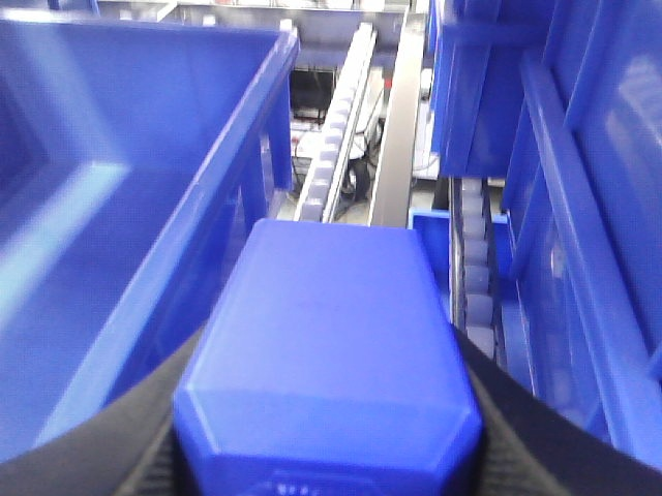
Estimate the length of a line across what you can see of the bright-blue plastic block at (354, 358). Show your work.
Actual size ≈ 4.4 cm
Edges: (191, 358), (460, 358)
Apparent size = 460 − 191 = 269 px
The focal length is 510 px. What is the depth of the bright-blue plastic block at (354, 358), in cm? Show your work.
Depth = focal length × actual size ÷ apparent size = 510 × 4.4 ÷ 269 = 8.3 cm
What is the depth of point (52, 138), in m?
0.600
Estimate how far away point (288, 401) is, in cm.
7.4
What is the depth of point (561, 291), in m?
0.348
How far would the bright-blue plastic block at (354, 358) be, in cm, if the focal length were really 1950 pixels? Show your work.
Depth = focal length × actual size ÷ apparent size = 1950 × 4.4 ÷ 269 = 31.9 cm
